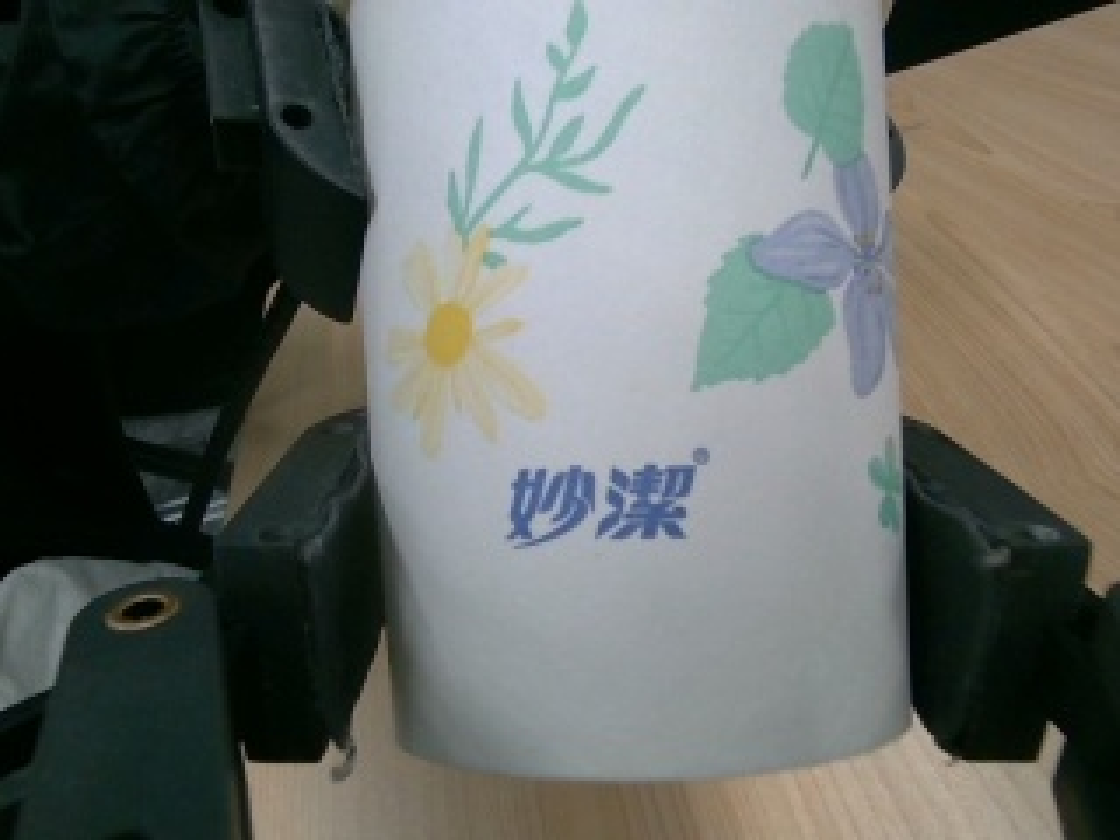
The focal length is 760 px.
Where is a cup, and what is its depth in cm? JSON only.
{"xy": [635, 351], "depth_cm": 6.9}
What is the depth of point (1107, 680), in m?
0.06
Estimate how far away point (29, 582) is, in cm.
30.8
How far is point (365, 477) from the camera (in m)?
0.08
